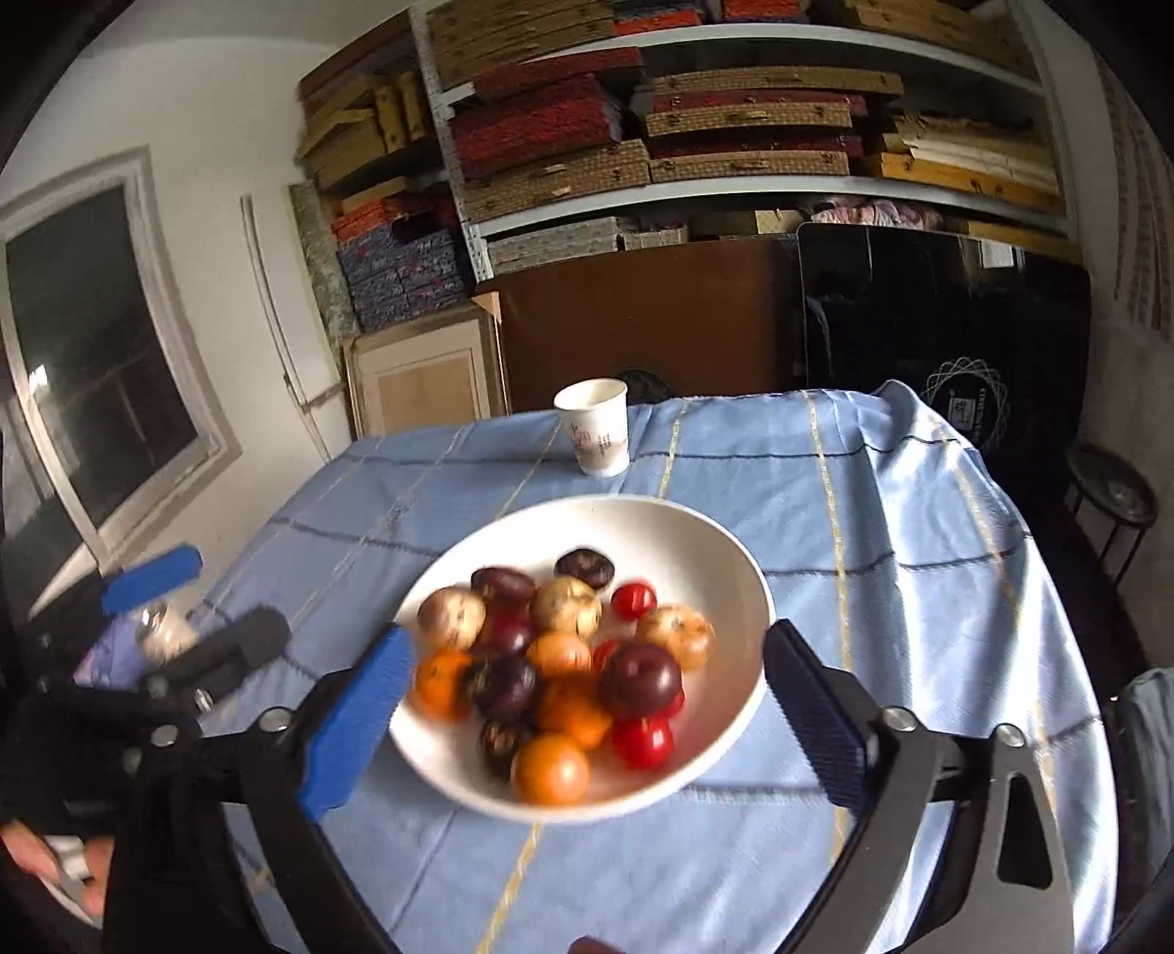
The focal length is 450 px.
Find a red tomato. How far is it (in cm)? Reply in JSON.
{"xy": [642, 743], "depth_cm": 19.4}
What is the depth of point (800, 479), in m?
0.39
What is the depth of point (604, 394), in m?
0.46
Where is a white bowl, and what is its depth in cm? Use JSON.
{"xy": [658, 541], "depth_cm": 34.3}
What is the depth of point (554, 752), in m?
0.18
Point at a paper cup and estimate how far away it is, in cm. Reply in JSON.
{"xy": [601, 455], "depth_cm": 45.0}
